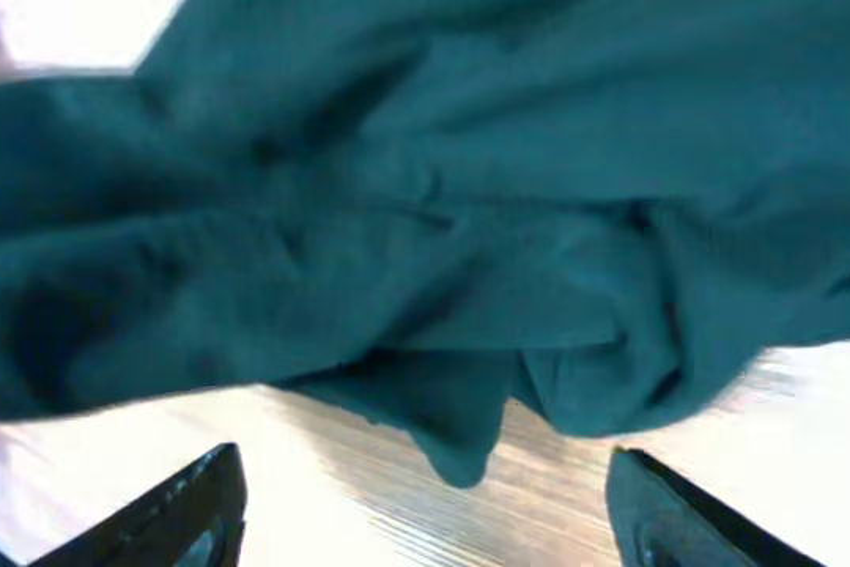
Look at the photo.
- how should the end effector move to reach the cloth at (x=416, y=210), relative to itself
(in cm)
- 0.9 centimetres left, 1.1 centimetres up and 13.2 centimetres forward from the fingertips.
